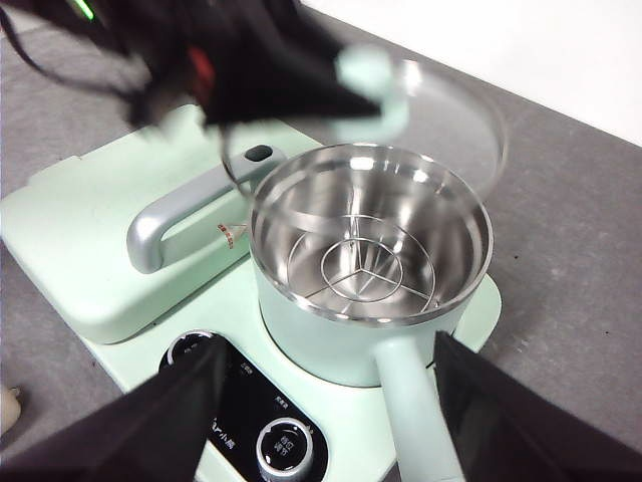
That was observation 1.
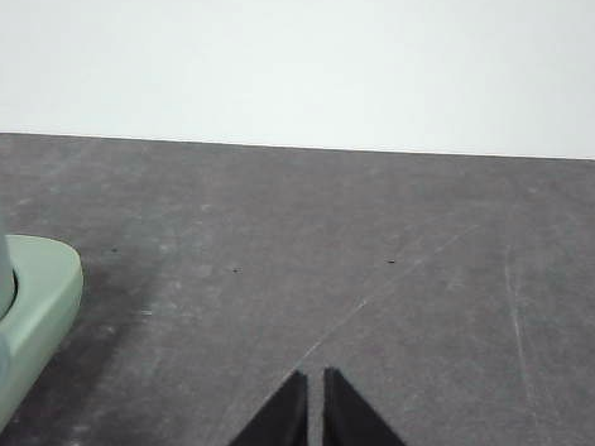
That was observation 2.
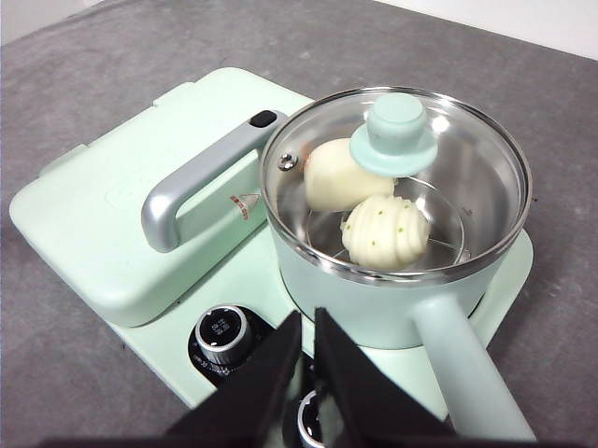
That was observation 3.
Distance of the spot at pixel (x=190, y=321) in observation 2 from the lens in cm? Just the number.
37.8
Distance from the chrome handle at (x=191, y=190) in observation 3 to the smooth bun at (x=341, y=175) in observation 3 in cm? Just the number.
10.0
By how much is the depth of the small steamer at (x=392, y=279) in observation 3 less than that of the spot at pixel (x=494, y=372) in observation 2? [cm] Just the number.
13.2
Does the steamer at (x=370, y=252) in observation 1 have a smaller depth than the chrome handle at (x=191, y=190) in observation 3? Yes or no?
No.
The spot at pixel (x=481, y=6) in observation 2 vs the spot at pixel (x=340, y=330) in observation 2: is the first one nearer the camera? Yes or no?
No.
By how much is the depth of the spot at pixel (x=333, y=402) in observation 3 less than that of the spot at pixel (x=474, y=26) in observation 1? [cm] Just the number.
57.6
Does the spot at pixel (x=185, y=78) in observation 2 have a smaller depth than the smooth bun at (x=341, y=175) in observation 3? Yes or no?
No.
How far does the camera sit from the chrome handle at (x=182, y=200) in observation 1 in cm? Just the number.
31.3
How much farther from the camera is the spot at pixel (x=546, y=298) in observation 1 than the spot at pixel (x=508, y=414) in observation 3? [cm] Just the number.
24.5
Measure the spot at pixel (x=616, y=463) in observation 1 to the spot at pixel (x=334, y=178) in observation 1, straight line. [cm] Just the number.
28.6
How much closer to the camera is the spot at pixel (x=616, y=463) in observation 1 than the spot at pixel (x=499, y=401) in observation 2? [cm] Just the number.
25.2
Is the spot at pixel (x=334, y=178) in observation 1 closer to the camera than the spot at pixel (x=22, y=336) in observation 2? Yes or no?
No.
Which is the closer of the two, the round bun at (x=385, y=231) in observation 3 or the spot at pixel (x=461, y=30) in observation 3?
round bun at (x=385, y=231) in observation 3
